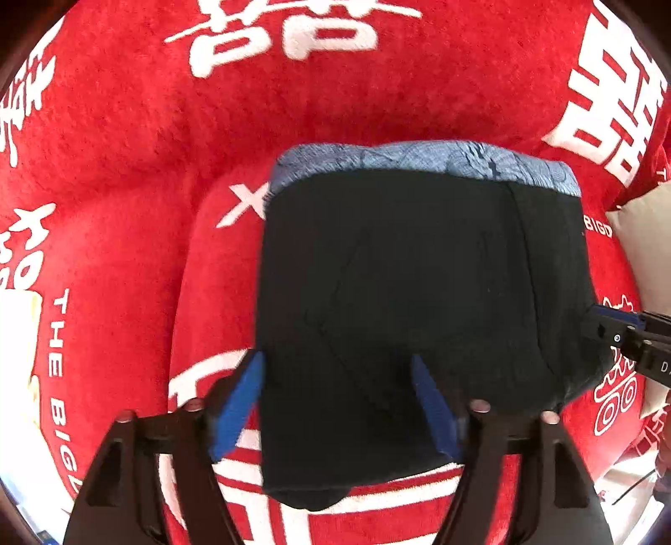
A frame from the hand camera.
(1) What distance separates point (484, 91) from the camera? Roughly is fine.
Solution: 147 mm
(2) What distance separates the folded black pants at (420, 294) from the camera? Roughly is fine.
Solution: 119 mm
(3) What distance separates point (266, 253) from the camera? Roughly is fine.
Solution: 133 mm
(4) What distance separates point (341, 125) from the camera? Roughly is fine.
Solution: 197 mm
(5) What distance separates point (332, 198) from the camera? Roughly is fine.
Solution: 131 mm
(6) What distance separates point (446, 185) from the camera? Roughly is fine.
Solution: 133 mm
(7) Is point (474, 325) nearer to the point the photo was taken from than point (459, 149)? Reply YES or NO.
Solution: YES
